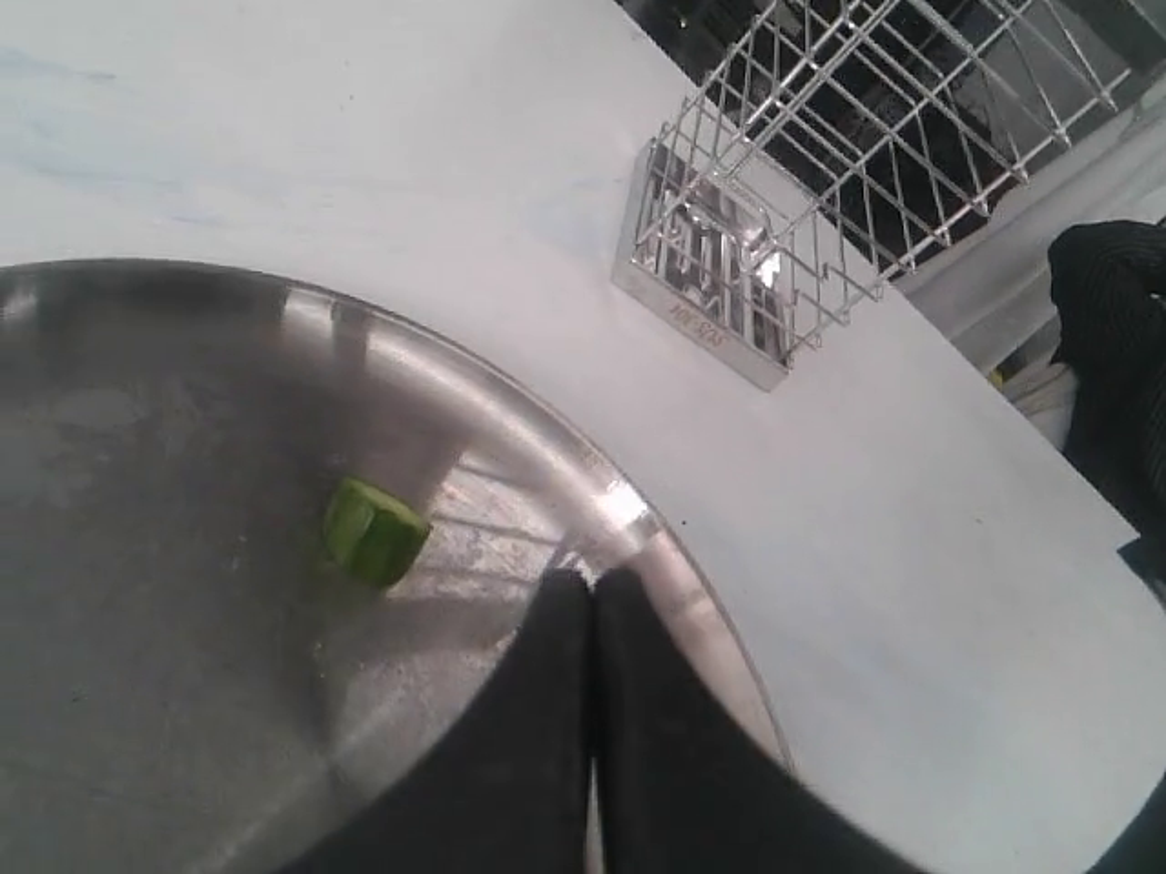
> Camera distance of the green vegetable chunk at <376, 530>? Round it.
22 cm
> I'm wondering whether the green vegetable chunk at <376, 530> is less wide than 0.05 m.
yes
